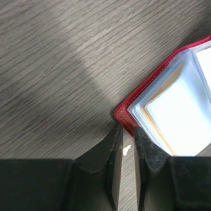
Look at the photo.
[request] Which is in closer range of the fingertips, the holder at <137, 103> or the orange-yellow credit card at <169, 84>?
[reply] holder
